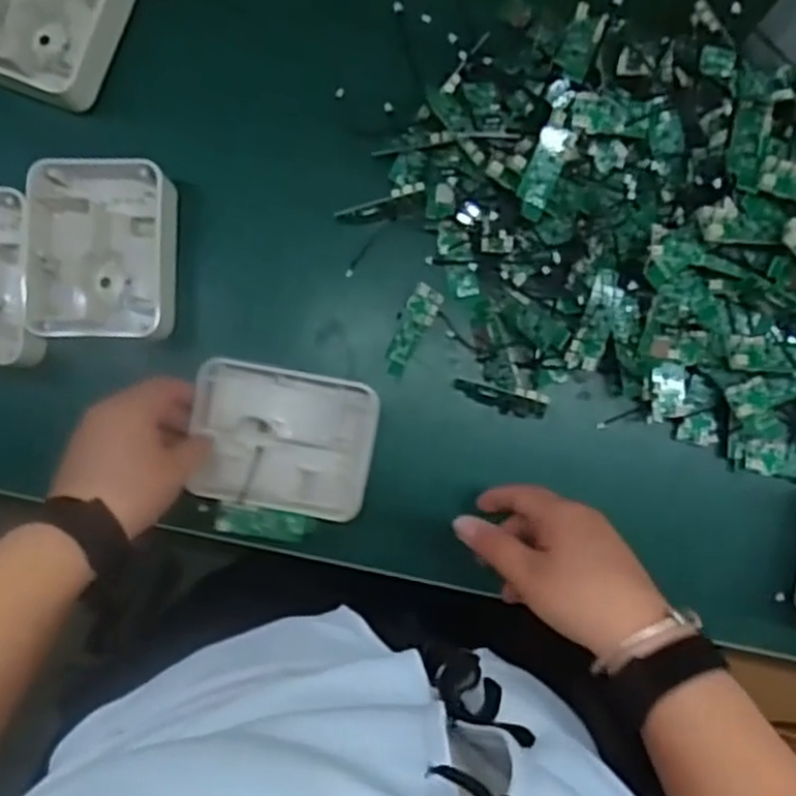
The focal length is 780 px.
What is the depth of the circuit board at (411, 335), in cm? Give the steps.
Edges: (436, 290), (387, 372)
Real size ≈ 7.2 cm
Apparent size = √((436 − 387)² + (372 − 290)²) = 96 px
Depth = focal length × real size / apparent size = 780 × 7.2 / 96 = 58.5 cm
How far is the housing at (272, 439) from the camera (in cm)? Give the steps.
Edges: (190, 423), (372, 457)
Real size ≈ 13.4 cm
Apparent size = √((372 − 190)² + (457 − 423)²) = 185 px
Depth = focal length × real size / apparent size = 780 × 13.4 / 185 = 56.5 cm
